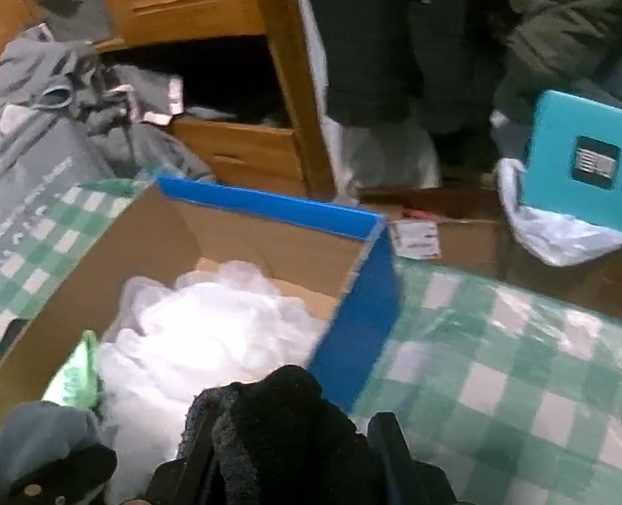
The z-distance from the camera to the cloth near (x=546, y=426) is 283 millimeters.
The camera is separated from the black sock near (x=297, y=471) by 90 millimeters.
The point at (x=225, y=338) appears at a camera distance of 231 millimeters.
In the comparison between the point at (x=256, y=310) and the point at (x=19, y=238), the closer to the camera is the point at (x=256, y=310).
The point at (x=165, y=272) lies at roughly 431 millimeters from the camera.
